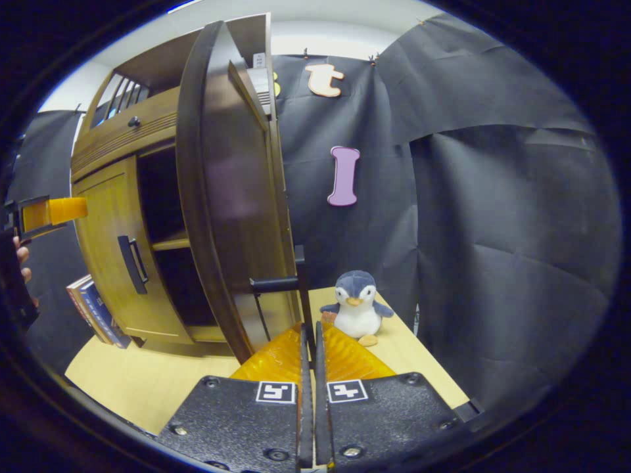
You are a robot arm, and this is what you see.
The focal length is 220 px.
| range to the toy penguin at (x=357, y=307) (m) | 0.485 |
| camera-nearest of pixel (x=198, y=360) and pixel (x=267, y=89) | pixel (x=267, y=89) |
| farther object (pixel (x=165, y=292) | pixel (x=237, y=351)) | pixel (x=165, y=292) |
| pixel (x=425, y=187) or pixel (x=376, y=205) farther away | pixel (x=376, y=205) |
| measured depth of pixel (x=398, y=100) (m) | 0.753 |
